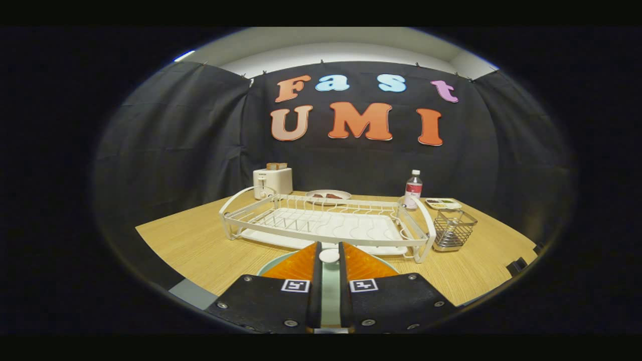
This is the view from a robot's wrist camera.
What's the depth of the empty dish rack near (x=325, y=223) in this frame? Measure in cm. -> 45.4 centimeters
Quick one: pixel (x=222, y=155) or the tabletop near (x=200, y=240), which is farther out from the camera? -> Pixel (x=222, y=155)
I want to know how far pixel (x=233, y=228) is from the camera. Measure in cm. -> 38.0 centimeters
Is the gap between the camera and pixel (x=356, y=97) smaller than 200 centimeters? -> Yes
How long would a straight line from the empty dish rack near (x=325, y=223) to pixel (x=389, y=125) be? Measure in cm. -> 68.9 centimeters
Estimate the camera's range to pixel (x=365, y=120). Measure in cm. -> 80.9 centimeters
